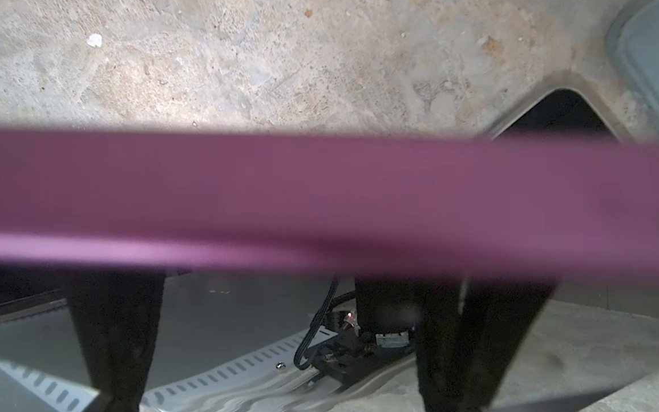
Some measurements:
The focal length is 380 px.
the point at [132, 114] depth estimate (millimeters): 206
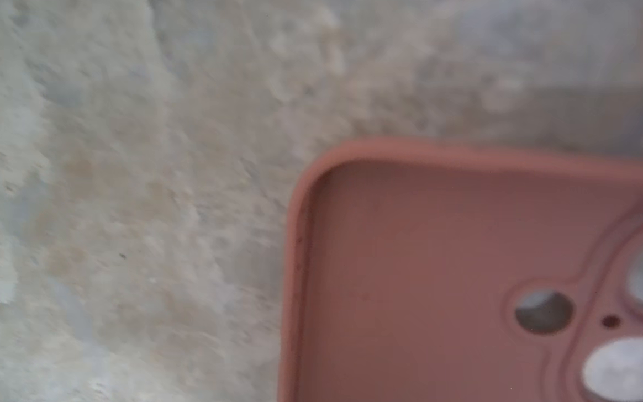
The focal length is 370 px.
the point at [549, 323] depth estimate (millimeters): 69
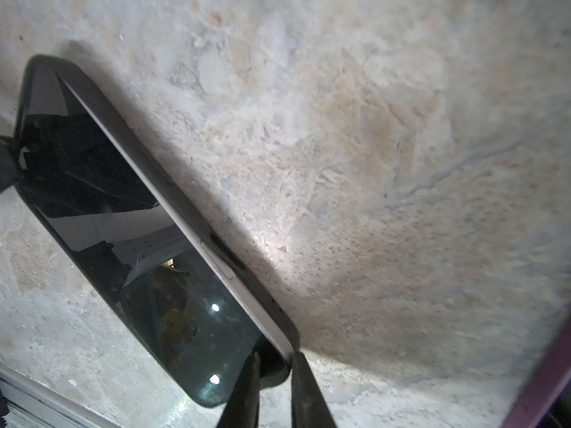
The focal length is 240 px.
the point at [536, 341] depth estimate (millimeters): 78
